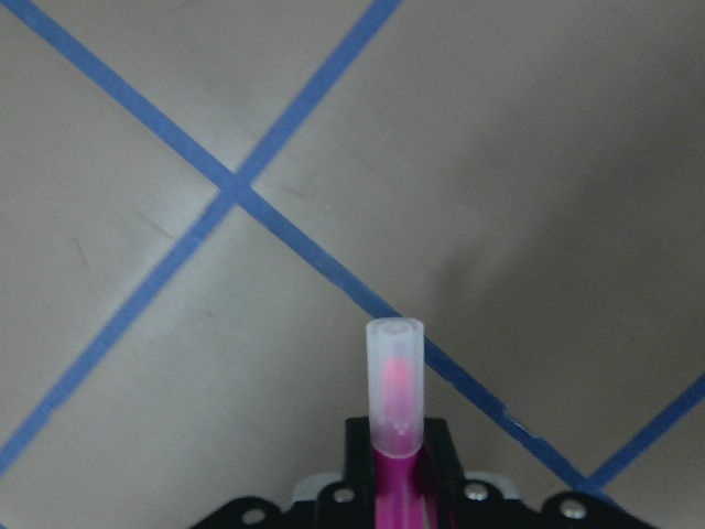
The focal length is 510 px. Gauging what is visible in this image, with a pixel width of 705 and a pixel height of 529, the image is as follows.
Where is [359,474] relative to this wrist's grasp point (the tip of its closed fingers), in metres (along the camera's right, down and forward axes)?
(-0.011, -0.007, -0.037)

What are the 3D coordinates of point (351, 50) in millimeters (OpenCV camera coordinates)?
(-2, -95, 227)

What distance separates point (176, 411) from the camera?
26.4cm

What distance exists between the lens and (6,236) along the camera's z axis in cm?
25.2

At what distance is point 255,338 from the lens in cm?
25.5

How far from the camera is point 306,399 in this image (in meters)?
0.259

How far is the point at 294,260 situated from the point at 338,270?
0.072 ft

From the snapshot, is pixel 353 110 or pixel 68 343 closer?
pixel 353 110

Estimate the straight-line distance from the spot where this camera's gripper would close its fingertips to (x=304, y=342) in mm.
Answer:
102

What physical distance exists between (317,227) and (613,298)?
14.4 centimetres

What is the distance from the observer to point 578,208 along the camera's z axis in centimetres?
23.5

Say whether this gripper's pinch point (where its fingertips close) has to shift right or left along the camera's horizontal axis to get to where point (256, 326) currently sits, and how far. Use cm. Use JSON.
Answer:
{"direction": "left", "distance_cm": 6.2}

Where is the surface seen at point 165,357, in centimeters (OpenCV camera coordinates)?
(-9.7, 4.8, 25.9)

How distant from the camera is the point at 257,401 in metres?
0.261

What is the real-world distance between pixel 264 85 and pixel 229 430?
17.3 cm

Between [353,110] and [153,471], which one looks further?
[153,471]

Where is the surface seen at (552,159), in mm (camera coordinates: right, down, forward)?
(89, -47, 231)

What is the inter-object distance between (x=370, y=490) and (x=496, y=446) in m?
0.162

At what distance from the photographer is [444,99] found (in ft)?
0.753

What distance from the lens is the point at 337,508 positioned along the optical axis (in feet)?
0.355

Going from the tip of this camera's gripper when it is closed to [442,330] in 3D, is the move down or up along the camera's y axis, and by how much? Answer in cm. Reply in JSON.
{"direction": "up", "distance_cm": 2.6}

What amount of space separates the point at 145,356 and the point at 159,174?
92 mm

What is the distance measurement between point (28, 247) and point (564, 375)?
27.3cm

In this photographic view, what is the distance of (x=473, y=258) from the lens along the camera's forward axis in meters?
0.241

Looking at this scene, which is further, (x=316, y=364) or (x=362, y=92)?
(x=316, y=364)
